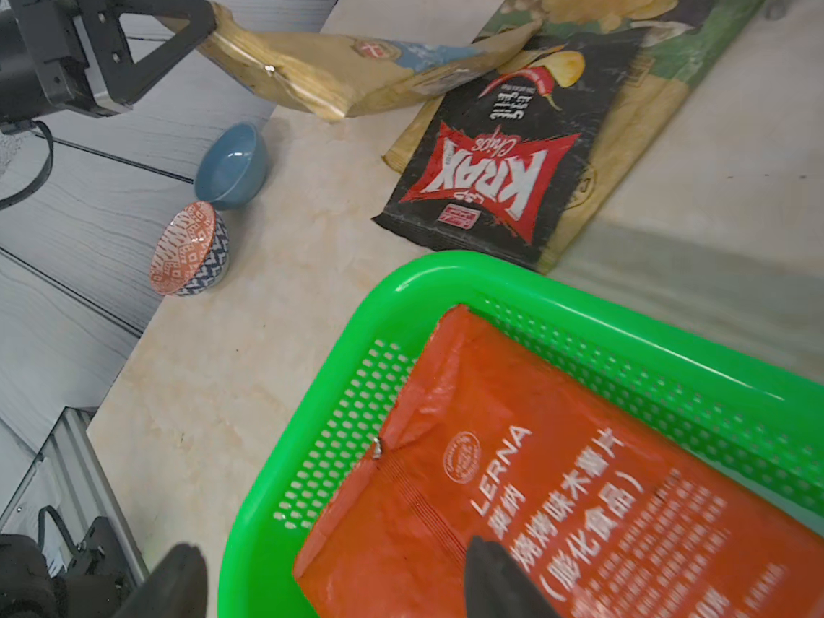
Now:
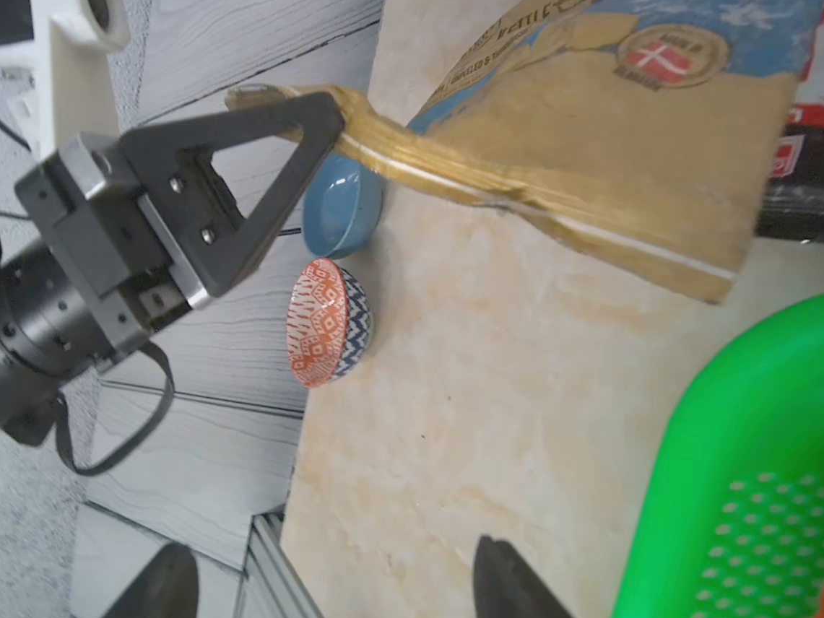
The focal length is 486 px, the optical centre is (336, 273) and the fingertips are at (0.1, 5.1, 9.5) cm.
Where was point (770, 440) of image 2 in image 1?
[395, 323]
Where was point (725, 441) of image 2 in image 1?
[379, 320]
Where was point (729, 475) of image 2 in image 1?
[375, 337]
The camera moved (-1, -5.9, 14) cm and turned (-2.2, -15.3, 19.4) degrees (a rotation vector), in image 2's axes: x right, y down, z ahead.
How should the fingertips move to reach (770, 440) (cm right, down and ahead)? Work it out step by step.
Same point in image 1: (395, 323)
Lens distortion: small
Corrected for the turn = (395, 323) rotated by (2.2, 15.3, -19.4) degrees = (543, 261)
Disparity in x = 543 − 770 = -227 px
Pixels from centre = 543 − 336 = 207 px
Depth = (focal length × move right − pixels from centre × move ahead) ÷ disparity = (486 × (-1) − 207 × 14) ÷ (-227) = (-486 − 2898) ÷ (-227) = -3384 ÷ (-227) = 14.9 cm
Right of the camera ≈ 13.3 cm
Down from the camera ≈ 4.7 cm
Offset = (right, down, depth) − fingertips = (13.3, 4.7, 14.9) − (0.1, 5.1, 9.5) = (13.2, -0.4, 5.4) cm
Between the fingers? no
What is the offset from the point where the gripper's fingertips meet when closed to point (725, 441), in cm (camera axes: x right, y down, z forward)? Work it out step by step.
Same point in image 1: (379, 320)
Lens distortion: small
Corrected for the turn = (379, 320) rotated by (2.2, 15.3, -19.4) degrees = (525, 263)
Disparity in x = 525 − 725 = -200 px
Pixels from centre = 525 − 336 = 189 px
Depth = (focal length × move right − pixels from centre × move ahead) ÷ disparity = (486 × (-1) − 189 × 14) ÷ (-200) = (-486 − 2646) ÷ (-200) = -3132 ÷ (-200) = 15.7 cm
Right of the camera ≈ 12.6 cm
Down from the camera ≈ 5.0 cm
Offset = (right, down, depth) − fingertips = (12.6, 5.0, 15.7) − (0.1, 5.1, 9.5) = (12.5, -0.1, 6.2) cm
Between the fingers? no
